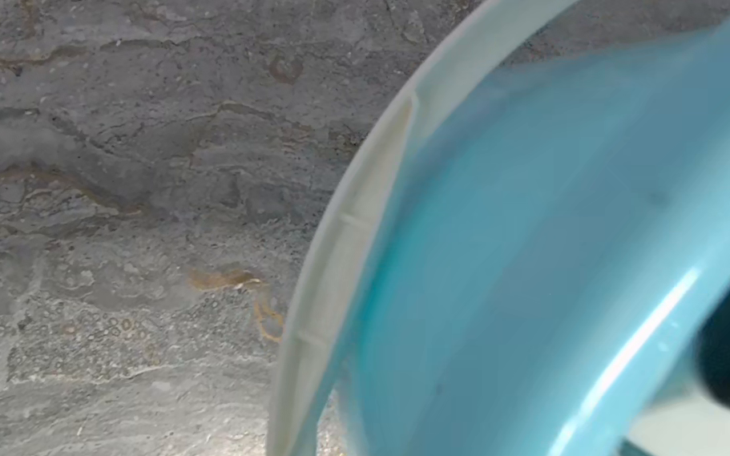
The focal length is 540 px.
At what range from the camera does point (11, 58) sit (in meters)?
0.214

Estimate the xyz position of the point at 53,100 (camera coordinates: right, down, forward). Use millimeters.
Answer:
(-113, -43, 217)

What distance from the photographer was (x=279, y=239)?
0.758 feet

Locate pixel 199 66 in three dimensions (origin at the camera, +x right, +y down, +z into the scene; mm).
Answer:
(-63, -59, 226)

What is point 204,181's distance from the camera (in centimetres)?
22.6

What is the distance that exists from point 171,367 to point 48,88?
108 millimetres

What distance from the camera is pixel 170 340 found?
0.223 meters

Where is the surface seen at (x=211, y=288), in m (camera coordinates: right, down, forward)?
(-0.061, 0.024, 0.226)

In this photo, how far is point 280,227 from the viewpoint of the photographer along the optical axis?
9.09 inches

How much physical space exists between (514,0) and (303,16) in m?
0.133

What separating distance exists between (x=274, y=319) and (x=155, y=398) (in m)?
0.055

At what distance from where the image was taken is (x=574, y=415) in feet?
0.174

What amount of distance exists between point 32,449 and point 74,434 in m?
0.015

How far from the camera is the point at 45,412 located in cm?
21.6

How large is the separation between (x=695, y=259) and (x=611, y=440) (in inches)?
0.78

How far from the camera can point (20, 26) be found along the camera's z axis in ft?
0.704

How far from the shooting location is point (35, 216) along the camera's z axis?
0.707ft
